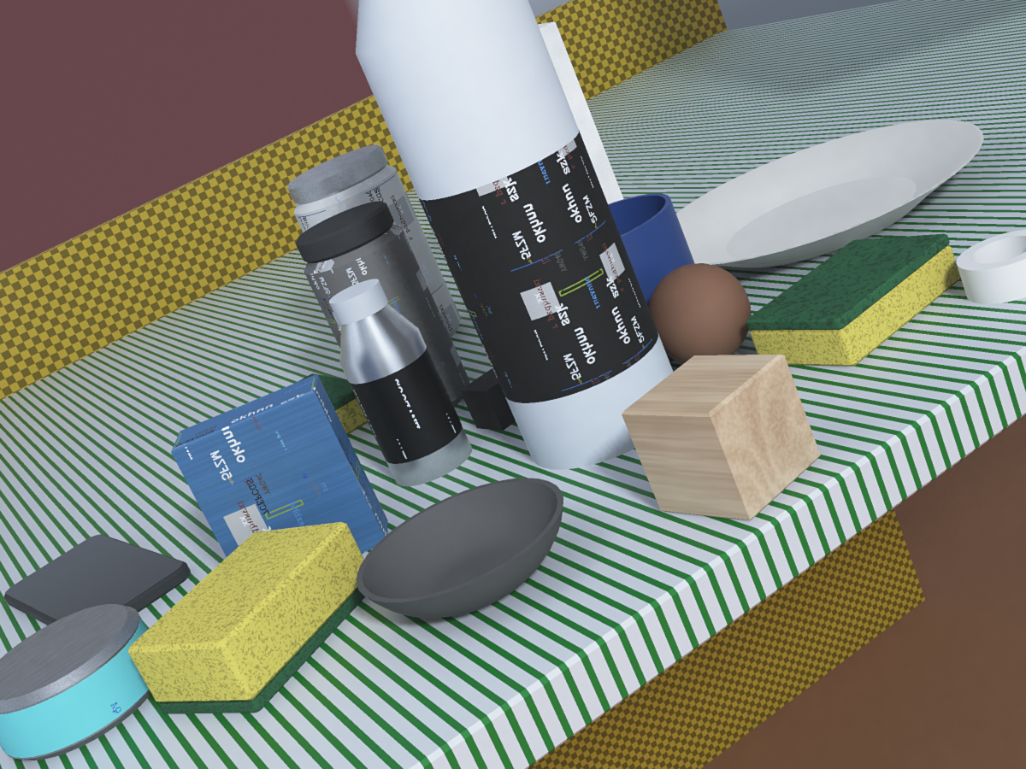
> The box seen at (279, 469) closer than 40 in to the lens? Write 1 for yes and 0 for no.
1
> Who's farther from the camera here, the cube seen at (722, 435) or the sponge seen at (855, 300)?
the sponge
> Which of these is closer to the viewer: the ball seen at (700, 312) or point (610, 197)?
the ball seen at (700, 312)
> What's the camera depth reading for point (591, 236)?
27.4 in
